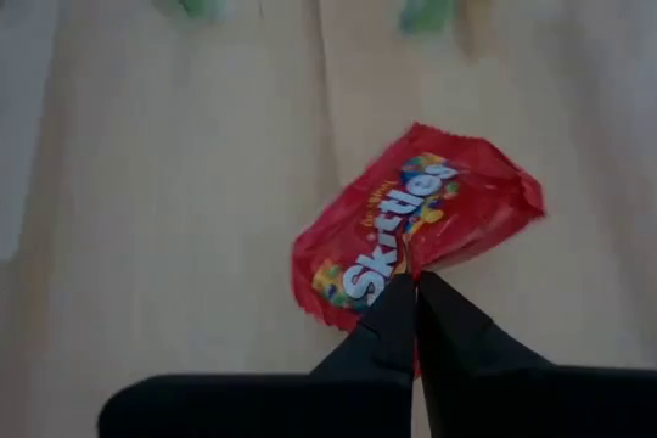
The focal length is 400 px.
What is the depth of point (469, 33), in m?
0.206
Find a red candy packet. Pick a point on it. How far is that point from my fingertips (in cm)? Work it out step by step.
Where the fingertips would meet: at (405, 288), depth ≈ 10.9 cm
Red candy packet: at (442, 198), depth ≈ 11.9 cm
Forward = object depth - fingertip depth = 11.9 - 10.9 = 1.0 cm
Right of the fingertips ≈ 1.2 cm
Down from the fingertips ≈ -2.5 cm
Distance = sqrt(forward^2 + right^2 + down^2) = sqrt(1.0^2 + 1.2^2 + (-2.5)^2) = 2.9 cm
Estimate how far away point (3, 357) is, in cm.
14.9
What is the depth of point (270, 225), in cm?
16.9
